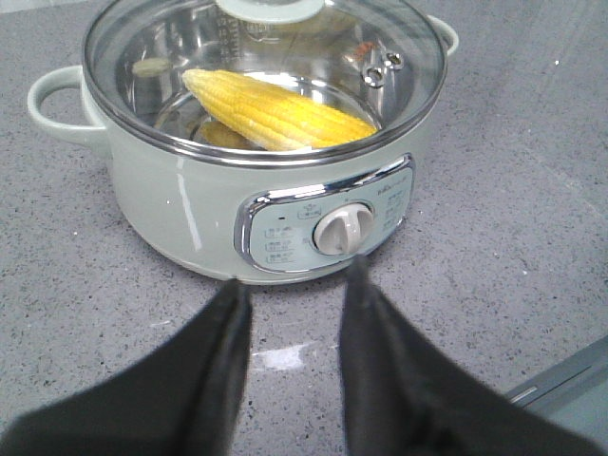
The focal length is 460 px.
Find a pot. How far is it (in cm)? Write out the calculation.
Location: (256, 216)
Edges: (69, 142), (427, 142)
Size in the image = 427 - 69 = 358 px
Real size: about 21.7 cm
Depth = focal length * real size / size in the image = 460 * 21.7 / 358 = 27.9 cm
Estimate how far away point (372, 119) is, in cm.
37.8
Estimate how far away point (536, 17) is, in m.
0.664
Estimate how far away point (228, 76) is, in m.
0.376
